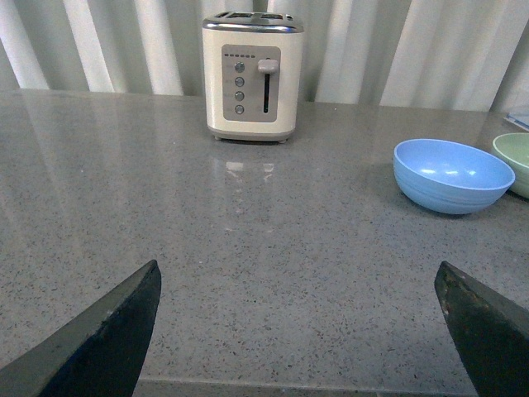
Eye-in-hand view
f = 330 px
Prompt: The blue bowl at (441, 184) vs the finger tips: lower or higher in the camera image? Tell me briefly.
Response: The blue bowl at (441, 184) is higher in the camera image.

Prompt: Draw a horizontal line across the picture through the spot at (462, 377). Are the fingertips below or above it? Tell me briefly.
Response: In the picture, the fingertips are above the spot at (462, 377).

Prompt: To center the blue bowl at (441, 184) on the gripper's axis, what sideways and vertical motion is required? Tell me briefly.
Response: Shift 0.181 metres to the right and 0.088 metres down.

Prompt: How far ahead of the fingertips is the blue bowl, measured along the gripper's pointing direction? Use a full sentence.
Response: Along where the gripper points, the separation between its tips and the blue bowl is 0.235 metres.

